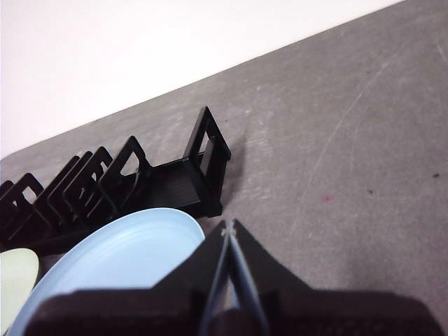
Prompt: How far is the rack at x=199, y=176 from the end of the gripper fingers? In cm, please. Reply in plain English.
Response: That's about 18.6 centimetres.

Prompt: Give the two-axis move, ignoring depth, that centers the gripper on the blue plate at x=133, y=255. In cm, please. Reply in plain English.
Response: Move 9.7 centimetres left and 12.8 centimetres down to align with the blue plate at x=133, y=255.

Prompt: Along the gripper's pointing direction, how far is the fingertip plane from the blue plate at x=133, y=255? In cm, please. Reply in plain English.
Response: I'd say 15.1 centimetres.

